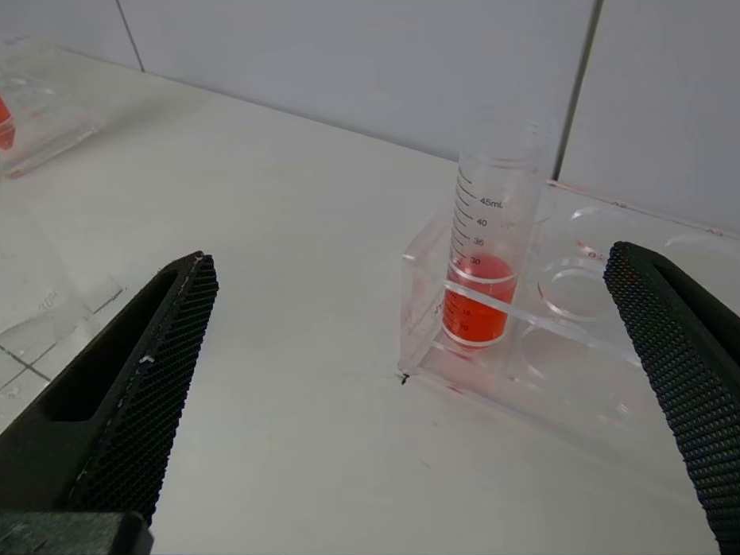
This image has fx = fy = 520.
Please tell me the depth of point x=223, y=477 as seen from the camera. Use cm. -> 21.3
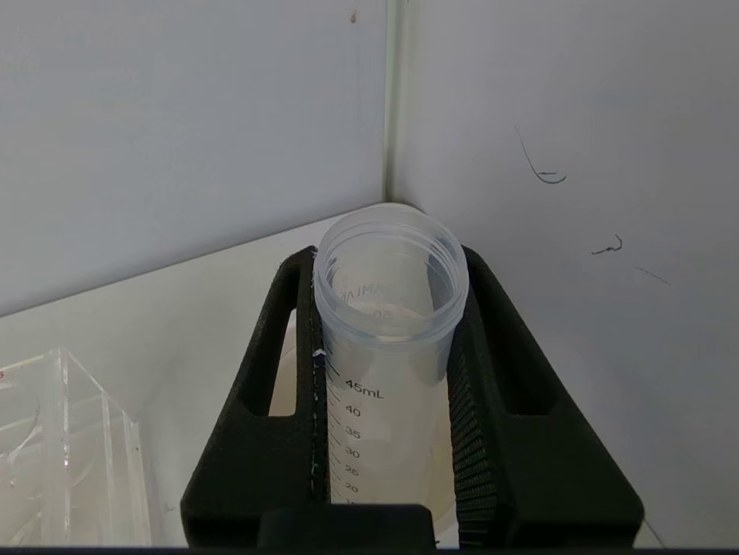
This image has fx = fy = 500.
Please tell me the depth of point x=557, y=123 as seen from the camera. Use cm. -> 18.4
